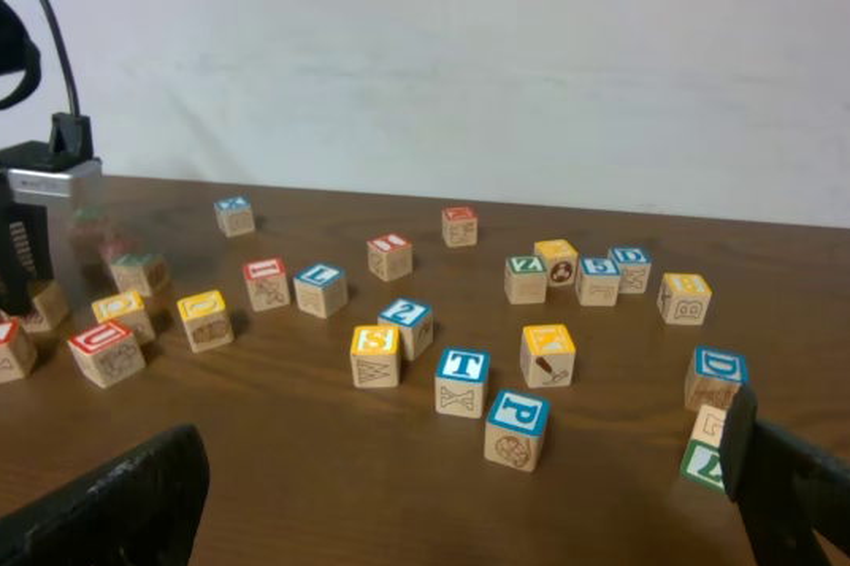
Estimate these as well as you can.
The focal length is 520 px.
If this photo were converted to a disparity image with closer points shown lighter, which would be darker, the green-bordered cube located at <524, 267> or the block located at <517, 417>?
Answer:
the green-bordered cube
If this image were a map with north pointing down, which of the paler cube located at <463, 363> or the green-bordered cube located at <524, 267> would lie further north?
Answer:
the paler cube
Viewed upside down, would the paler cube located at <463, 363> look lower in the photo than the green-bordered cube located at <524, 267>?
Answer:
no
